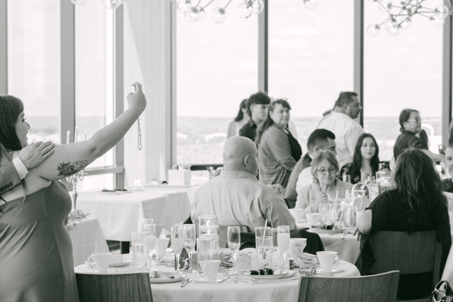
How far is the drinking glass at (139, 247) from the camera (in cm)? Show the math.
Edge pixels: (137, 231), (139, 267)
Real span: about 17.6 cm
Span in the image = sqrt((139 - 137)^2 + (267 - 231)^2) = 36 px
Focal length: about 930 px
Depth = focal length * real span / span in the image = 930 * 17.6 / 36 = 454.7 cm
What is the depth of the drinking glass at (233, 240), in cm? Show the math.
Edge pixels: (233, 225), (233, 254)
Real span: about 14.3 cm
Span in the image = 254 - 225 = 29 px
Depth = focal length * real span / span in the image = 930 * 14.3 / 29 = 458.6 cm
